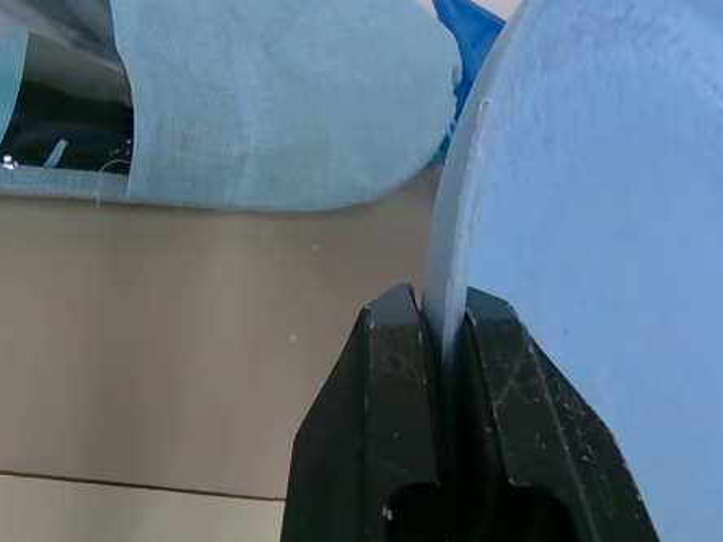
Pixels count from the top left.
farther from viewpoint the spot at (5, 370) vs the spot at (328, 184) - the spot at (328, 184)
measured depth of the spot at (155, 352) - 0.291 m
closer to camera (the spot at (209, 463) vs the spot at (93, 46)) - the spot at (209, 463)
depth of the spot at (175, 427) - 0.274 m
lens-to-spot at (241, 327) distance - 0.322 m
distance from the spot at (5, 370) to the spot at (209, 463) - 0.089 m
